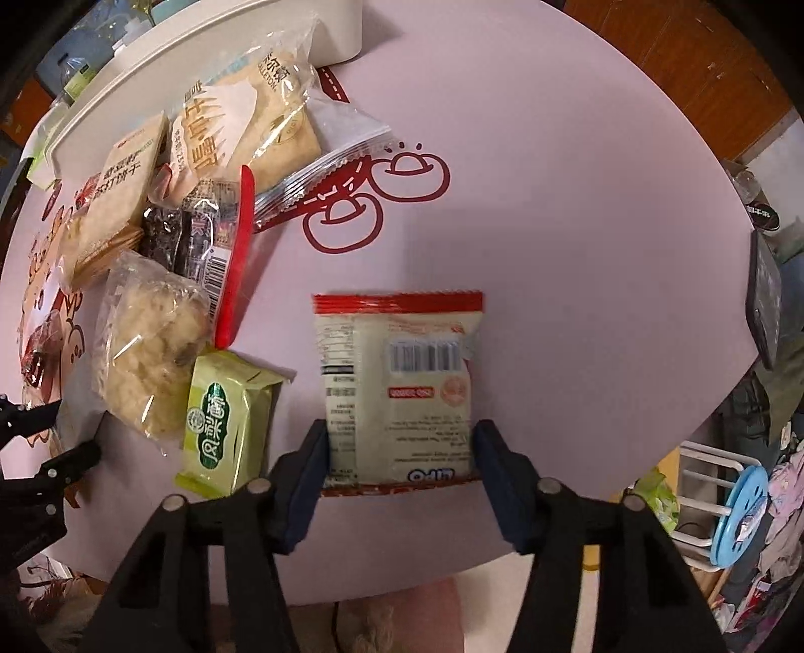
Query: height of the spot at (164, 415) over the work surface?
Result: 2.1 cm
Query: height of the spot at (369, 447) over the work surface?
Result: 2.0 cm
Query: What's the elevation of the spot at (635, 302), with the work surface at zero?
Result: 0.0 cm
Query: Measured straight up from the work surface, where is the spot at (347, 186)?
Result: 0.0 cm
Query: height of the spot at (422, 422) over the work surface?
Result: 2.1 cm
